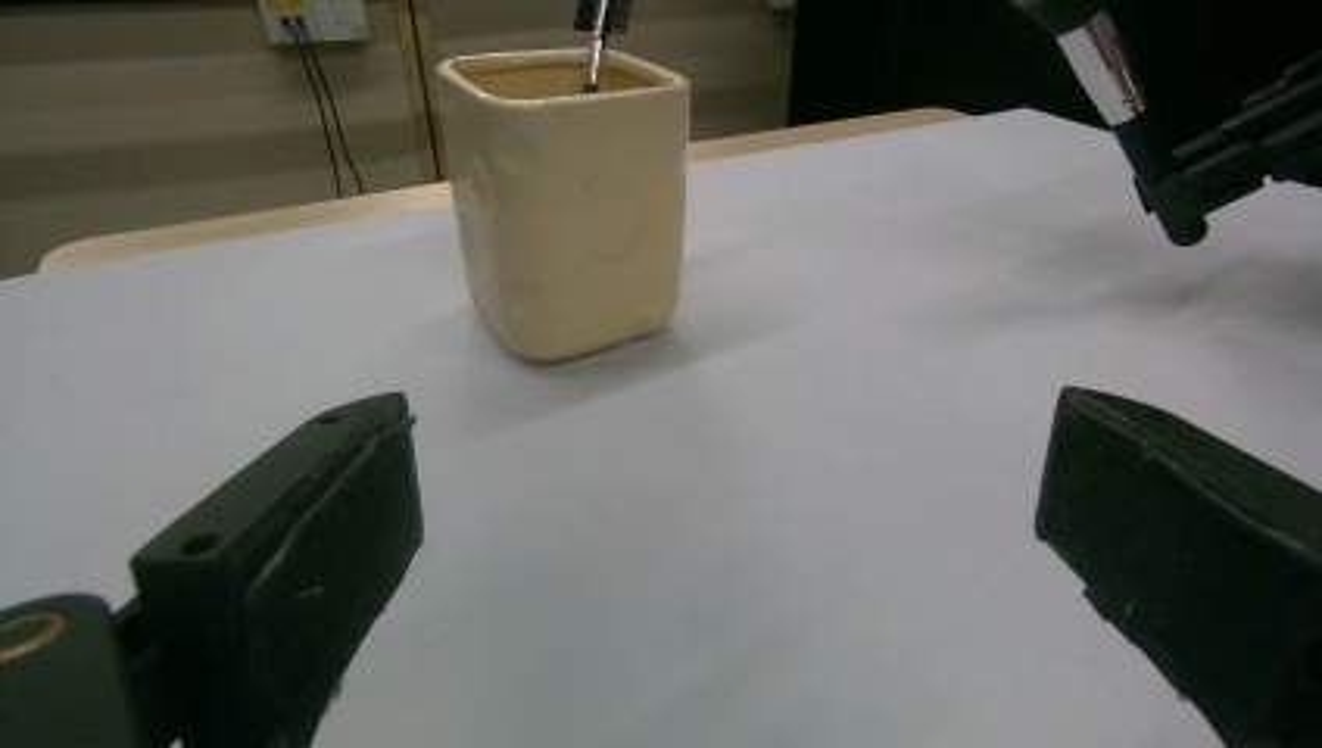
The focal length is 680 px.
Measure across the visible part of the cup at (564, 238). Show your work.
True size ~ 13.4 cm
Edge pixels: (564, 51), (564, 356)
Size in the image = 356 - 51 = 305 px
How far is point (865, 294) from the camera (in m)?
0.346
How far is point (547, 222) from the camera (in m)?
0.245
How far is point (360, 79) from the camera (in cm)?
128.8
